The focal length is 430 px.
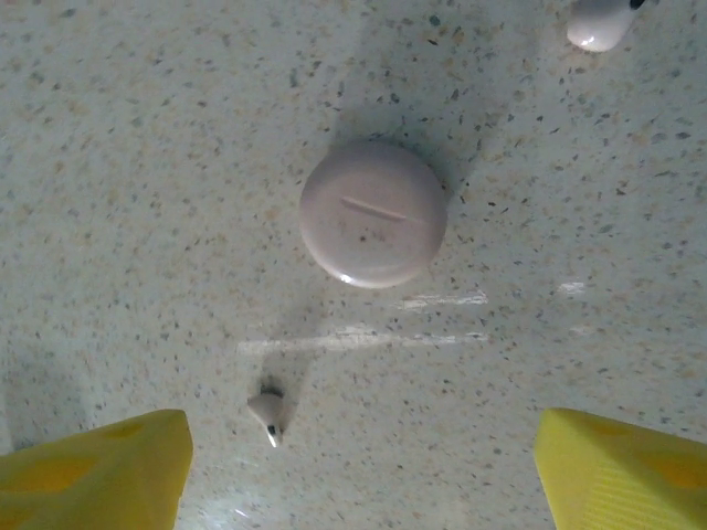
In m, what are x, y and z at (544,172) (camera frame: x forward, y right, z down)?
(0.141, 0.062, -0.032)

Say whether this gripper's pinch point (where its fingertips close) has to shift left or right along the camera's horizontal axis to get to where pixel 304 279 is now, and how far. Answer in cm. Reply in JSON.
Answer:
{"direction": "left", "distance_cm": 2.2}

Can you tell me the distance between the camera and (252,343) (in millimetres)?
192

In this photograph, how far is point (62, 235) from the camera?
0.19 m

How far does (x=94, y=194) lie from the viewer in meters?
0.17

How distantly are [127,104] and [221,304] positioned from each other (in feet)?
0.28

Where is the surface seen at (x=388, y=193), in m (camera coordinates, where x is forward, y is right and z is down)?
(0.134, 0.010, -0.023)

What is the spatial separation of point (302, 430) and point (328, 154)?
132 millimetres

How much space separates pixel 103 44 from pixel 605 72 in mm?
164

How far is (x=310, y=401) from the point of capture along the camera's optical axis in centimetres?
20.0

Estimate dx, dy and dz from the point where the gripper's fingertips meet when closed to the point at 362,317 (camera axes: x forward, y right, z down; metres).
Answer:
(0.083, 0.002, -0.015)

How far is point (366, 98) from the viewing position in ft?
0.46

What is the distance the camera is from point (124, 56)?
14.9 cm

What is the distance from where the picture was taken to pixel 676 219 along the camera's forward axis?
0.14 metres

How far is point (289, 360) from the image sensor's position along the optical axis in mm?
192

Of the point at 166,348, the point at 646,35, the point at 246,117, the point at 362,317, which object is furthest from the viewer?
the point at 166,348

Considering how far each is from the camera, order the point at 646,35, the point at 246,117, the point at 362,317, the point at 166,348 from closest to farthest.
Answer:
1. the point at 646,35
2. the point at 246,117
3. the point at 362,317
4. the point at 166,348

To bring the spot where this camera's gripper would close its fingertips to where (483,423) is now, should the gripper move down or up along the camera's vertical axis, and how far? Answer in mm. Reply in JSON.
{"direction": "down", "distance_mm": 33}

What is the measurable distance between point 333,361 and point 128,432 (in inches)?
4.51

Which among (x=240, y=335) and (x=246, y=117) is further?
(x=240, y=335)

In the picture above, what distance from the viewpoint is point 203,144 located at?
15.7 cm

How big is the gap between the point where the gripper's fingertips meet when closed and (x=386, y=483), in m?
0.14

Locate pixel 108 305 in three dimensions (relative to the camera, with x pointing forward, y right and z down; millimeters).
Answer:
(198, -113, 16)

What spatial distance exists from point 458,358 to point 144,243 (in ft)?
0.46

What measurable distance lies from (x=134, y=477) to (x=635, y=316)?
0.16 m

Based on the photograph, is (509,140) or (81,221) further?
(81,221)

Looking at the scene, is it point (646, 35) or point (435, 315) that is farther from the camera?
point (435, 315)
